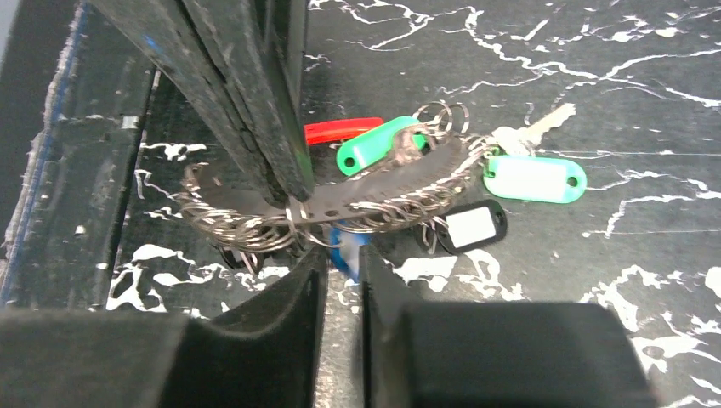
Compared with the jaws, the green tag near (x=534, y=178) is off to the right.
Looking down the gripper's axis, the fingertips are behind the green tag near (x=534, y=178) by 46 mm.
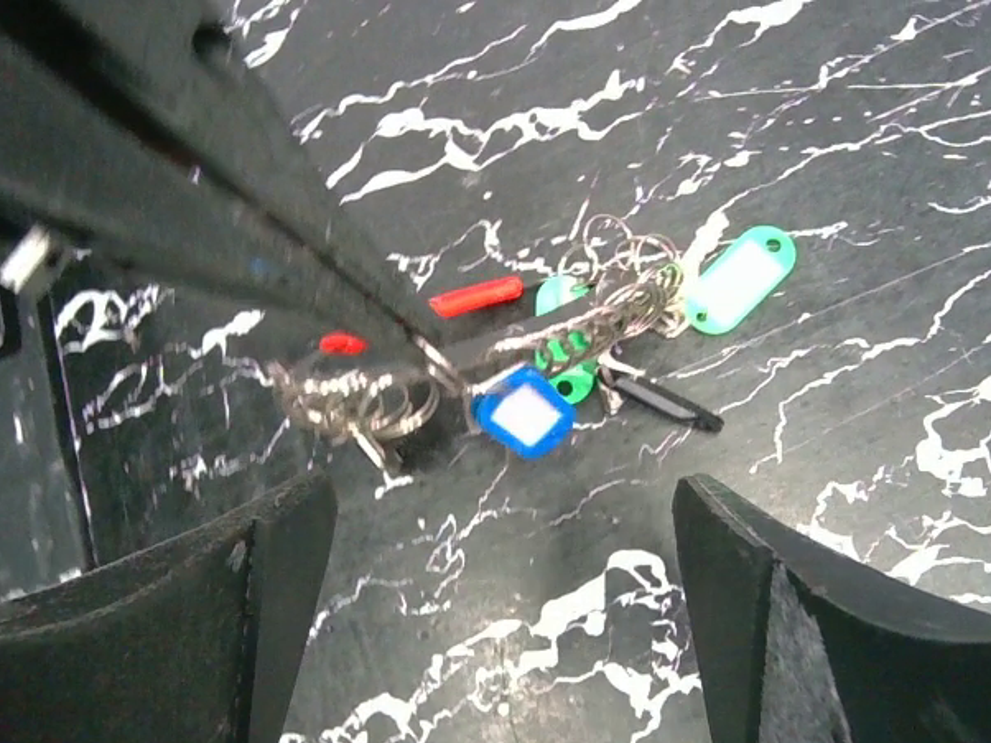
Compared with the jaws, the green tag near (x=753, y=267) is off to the right.
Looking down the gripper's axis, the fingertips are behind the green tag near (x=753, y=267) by 125 mm.
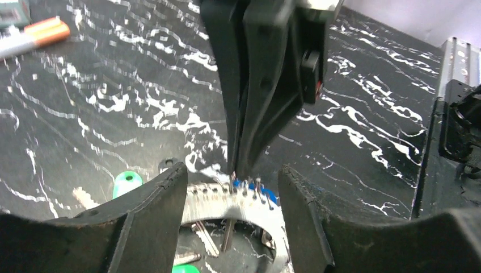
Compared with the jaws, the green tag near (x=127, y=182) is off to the left.
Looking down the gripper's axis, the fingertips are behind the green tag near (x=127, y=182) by 25 mm.
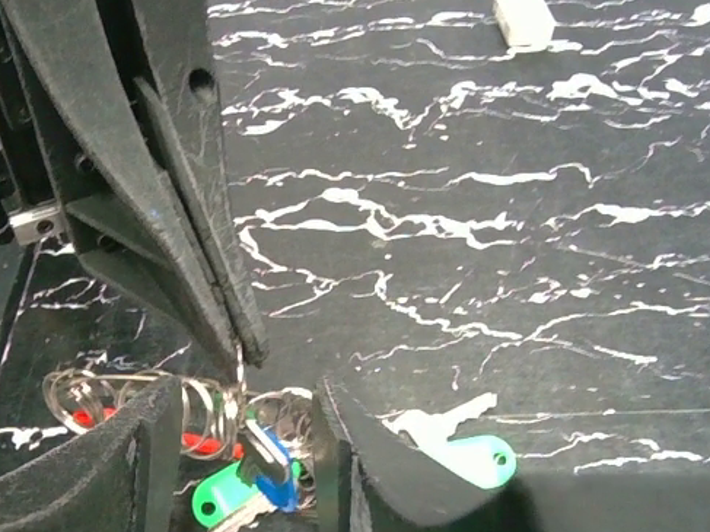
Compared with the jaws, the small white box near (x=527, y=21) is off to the right.
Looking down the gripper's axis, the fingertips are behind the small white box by 382 mm.
